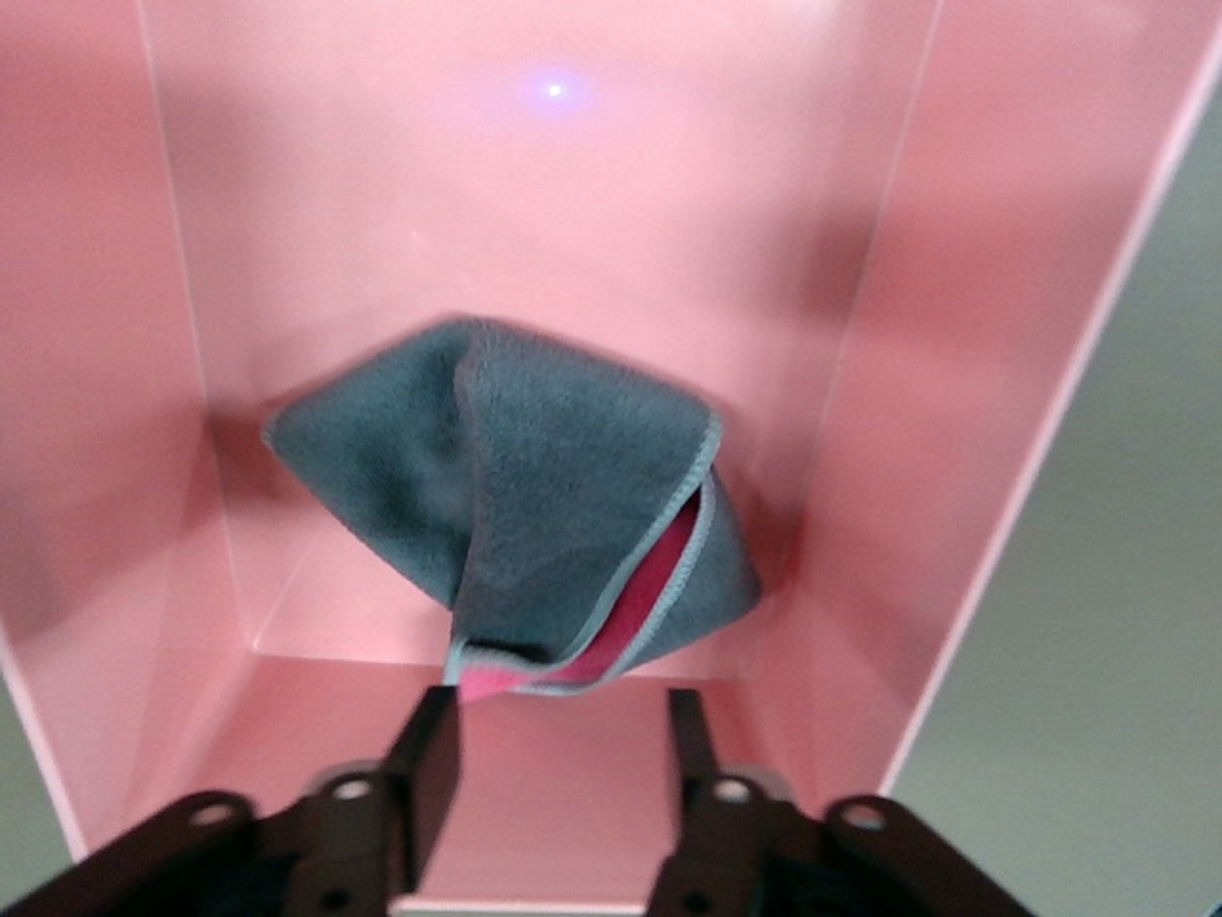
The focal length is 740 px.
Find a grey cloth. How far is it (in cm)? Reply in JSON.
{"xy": [510, 467], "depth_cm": 24.0}
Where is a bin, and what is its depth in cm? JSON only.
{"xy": [860, 220], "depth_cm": 23.9}
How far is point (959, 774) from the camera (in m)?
0.38
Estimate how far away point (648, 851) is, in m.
0.27
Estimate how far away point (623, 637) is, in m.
0.28
